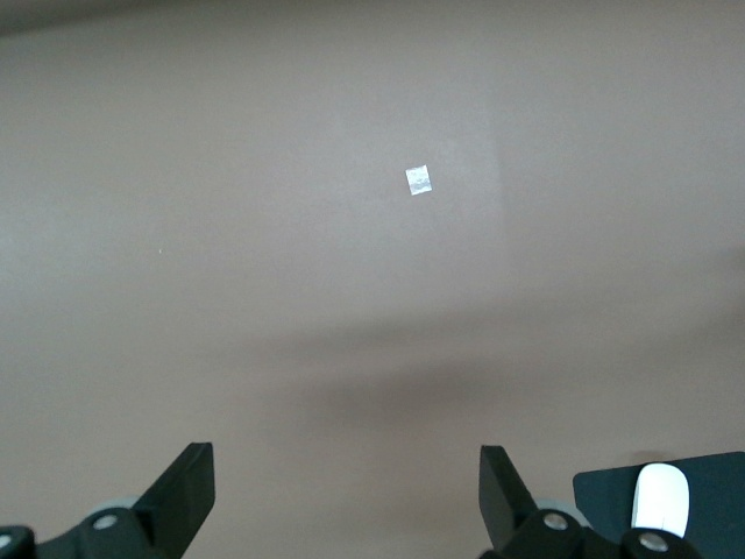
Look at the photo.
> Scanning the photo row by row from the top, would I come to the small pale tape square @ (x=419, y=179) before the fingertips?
yes
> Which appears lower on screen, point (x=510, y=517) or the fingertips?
point (x=510, y=517)
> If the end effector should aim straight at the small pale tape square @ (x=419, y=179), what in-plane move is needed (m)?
right: 0.060 metres / up: 0.151 metres
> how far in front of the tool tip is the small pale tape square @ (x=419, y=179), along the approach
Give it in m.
0.373 metres
